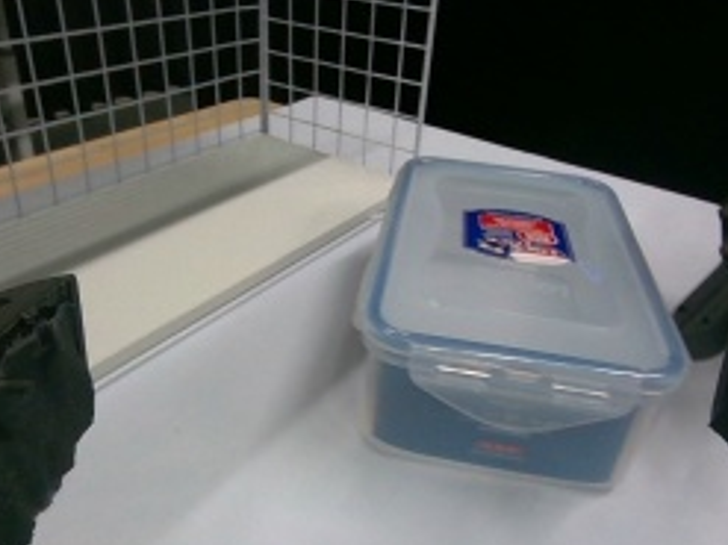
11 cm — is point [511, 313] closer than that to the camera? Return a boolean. False
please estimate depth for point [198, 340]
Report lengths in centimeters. 33.4 cm
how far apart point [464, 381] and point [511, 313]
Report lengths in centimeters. 3.6 cm
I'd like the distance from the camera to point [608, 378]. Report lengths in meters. 0.231 m
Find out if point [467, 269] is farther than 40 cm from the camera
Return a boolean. False
